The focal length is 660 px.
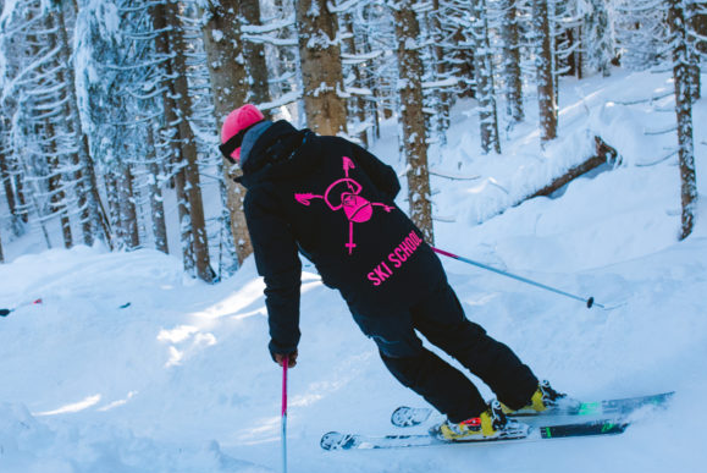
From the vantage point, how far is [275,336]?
3.57 m

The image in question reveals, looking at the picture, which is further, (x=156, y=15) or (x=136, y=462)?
(x=156, y=15)

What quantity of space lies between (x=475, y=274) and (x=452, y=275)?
0.98ft

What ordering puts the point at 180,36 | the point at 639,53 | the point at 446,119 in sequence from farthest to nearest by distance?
the point at 639,53
the point at 446,119
the point at 180,36

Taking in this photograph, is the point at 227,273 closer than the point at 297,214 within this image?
No

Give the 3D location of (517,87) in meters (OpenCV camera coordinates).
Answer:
(6.46, -5.90, 27.46)

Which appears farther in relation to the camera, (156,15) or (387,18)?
(387,18)

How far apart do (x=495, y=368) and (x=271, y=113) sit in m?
7.21

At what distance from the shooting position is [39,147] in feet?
101

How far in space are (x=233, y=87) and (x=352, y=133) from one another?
7.51 feet

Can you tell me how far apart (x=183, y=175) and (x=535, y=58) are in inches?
478

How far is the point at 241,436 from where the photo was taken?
5.47 meters

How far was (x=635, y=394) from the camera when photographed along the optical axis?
394cm

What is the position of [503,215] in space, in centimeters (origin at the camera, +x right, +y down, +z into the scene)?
(385, -51, 1756)

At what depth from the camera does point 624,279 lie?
5.75m

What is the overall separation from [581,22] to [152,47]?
763 inches

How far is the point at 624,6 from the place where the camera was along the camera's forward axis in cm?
2692

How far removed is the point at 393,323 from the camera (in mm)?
3624

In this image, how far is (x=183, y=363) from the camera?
7585 mm

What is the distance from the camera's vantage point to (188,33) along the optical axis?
58.2 feet

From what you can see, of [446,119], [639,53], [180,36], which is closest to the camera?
[180,36]

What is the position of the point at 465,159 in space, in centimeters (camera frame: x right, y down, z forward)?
(388, -265, 2374)

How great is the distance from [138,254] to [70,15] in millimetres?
13902
